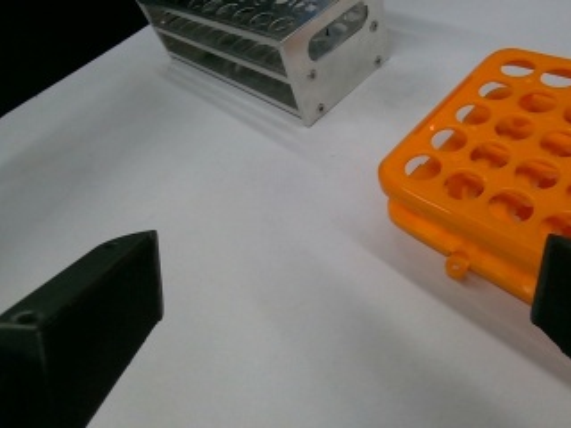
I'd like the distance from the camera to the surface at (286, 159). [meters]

I'd say 0.296 meters.

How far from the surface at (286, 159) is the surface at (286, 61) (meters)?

Estimated: 0.070 meters.

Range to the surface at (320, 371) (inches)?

7.7 inches from the camera.

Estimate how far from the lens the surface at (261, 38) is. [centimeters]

Somewhere near 27.0 centimeters.

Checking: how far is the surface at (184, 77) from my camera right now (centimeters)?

42.2 centimeters from the camera.

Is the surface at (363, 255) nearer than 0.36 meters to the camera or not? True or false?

True.

